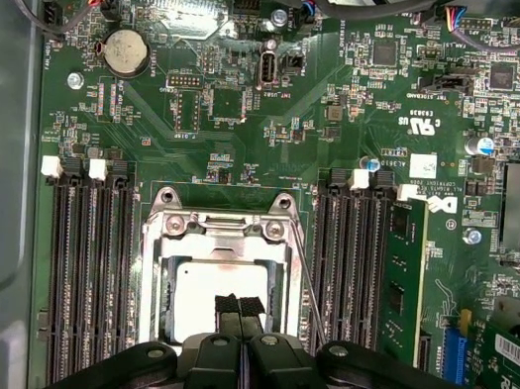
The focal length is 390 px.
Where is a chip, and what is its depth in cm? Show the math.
Location: (501, 79)
Edge pixels: (502, 64), (502, 89)
Span in the image = 89 - 64 = 25 px
True span ~ 1.2 cm
Distance from the camera = focal length * true span / span in the image = 390 * 1.2 / 25 = 18.7 cm
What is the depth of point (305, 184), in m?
0.19
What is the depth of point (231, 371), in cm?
8.8
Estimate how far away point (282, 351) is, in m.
0.10
